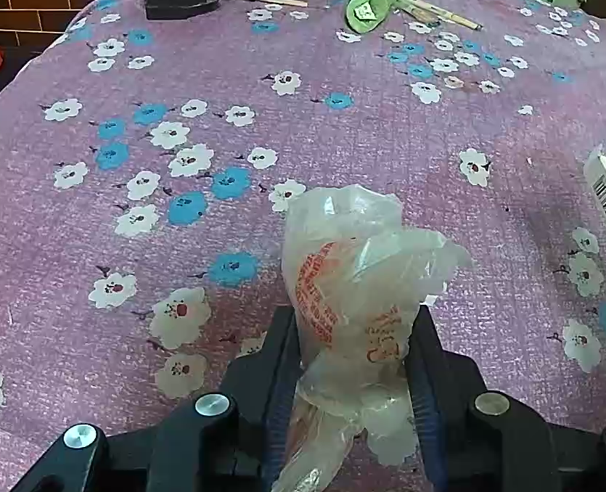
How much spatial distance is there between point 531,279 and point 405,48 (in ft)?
0.760

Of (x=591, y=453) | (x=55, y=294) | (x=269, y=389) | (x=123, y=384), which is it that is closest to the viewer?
(x=591, y=453)

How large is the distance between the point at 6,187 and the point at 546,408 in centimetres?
28.2

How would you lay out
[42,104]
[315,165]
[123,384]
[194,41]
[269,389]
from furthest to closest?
1. [194,41]
2. [42,104]
3. [315,165]
4. [123,384]
5. [269,389]

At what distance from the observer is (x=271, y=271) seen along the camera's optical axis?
0.188 meters

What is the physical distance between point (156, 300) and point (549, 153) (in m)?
0.248

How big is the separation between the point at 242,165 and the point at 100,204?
0.251 feet

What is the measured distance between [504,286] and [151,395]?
0.155 m

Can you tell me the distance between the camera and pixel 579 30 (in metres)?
0.438

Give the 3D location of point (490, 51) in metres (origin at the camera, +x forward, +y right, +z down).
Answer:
(0.353, 0.169, -0.176)

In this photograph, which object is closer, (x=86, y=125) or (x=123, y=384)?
(x=123, y=384)

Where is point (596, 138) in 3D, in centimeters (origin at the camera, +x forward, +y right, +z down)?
(27.5, 21.8, -7.7)

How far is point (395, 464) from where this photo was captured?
0.139m

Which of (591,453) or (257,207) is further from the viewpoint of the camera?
(257,207)

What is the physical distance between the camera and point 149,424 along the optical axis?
5.62 inches

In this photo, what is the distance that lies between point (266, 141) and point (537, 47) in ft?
1.057

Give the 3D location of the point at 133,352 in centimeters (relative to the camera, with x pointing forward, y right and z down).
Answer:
(16.0, -6.5, 4.1)

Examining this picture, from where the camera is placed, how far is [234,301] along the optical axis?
0.178 meters

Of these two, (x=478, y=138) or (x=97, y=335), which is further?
(x=478, y=138)

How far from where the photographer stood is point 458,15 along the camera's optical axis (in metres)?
0.397

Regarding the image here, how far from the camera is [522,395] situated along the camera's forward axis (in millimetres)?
154

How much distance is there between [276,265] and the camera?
19.0 cm

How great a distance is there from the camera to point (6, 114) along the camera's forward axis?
9.70 inches
